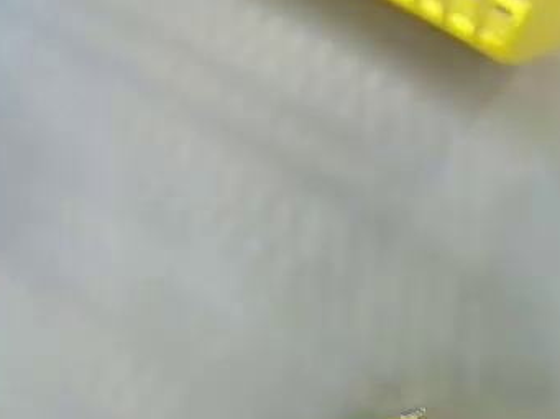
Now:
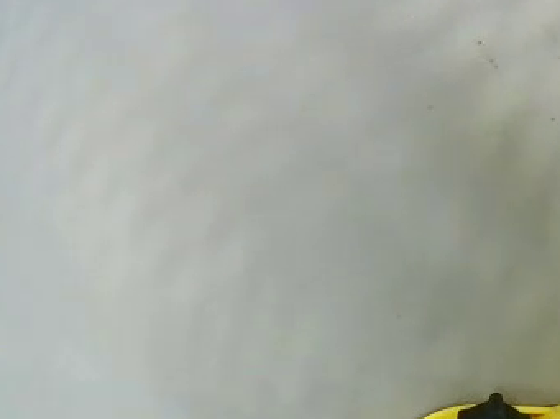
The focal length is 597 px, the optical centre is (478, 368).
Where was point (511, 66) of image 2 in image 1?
[283, 243]
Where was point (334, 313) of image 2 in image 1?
[238, 408]
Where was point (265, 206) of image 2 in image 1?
[184, 360]
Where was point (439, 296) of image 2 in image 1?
[290, 379]
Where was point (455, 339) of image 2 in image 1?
[307, 401]
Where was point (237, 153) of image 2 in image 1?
[161, 335]
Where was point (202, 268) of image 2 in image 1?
[160, 406]
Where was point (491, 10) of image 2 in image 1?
[264, 217]
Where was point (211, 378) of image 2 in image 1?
out of view
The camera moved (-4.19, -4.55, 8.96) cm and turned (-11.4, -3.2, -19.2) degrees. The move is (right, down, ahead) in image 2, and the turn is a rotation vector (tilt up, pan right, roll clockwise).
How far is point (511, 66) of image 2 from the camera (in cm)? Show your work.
In image 1: (283, 243)
Lens distortion: too large to triangulate
Estimated depth ≈ 11.0 cm
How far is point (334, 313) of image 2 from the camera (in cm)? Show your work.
In image 1: (238, 408)
Lens distortion: too large to triangulate
Estimated depth ≈ 13.5 cm
